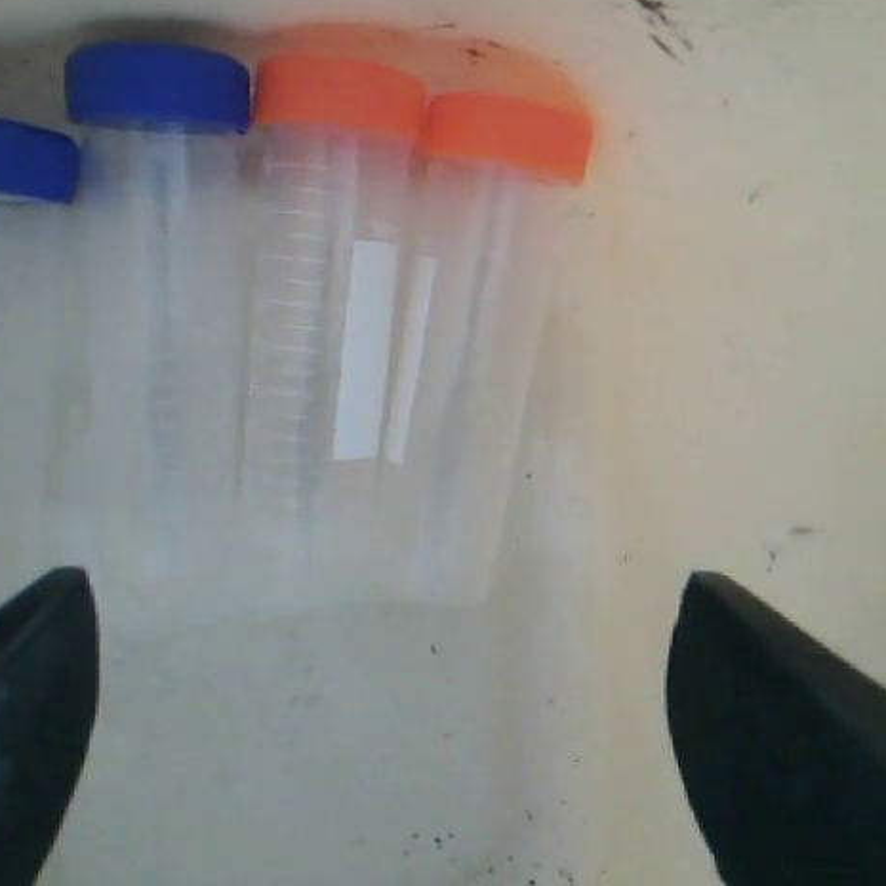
How wide should I open the fingers to get around the orange-red cap at (538, 138) in cm? 1.3cm
Estimate the physical length of the orange-red cap at (538, 138) from the picture. Report lengths in cm. 3.3cm
What distance is the orange-red cap at (538, 138) from the camera at in cm? 19.0cm
